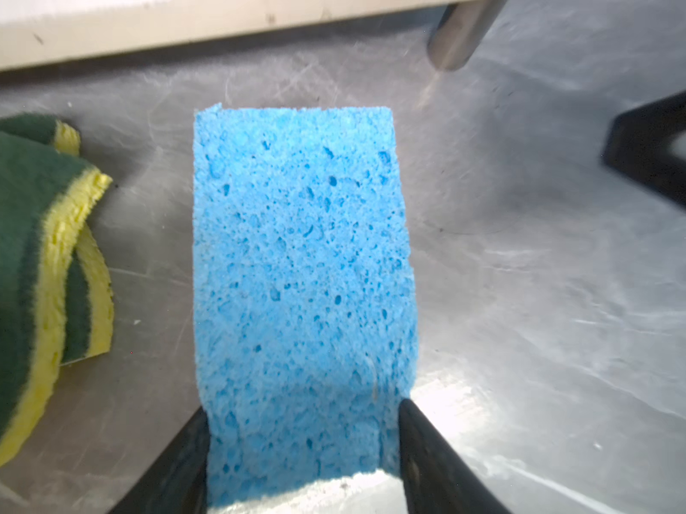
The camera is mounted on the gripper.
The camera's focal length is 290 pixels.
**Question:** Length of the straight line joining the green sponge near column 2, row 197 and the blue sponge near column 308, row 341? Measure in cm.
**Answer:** Roughly 11.8 centimeters in a straight line.

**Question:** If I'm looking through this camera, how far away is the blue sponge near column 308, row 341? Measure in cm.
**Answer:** Somewhere near 9.1 centimeters.

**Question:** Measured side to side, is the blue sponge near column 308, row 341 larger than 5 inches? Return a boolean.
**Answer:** false

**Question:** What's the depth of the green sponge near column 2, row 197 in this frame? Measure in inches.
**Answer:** Maybe 4.0 inches.

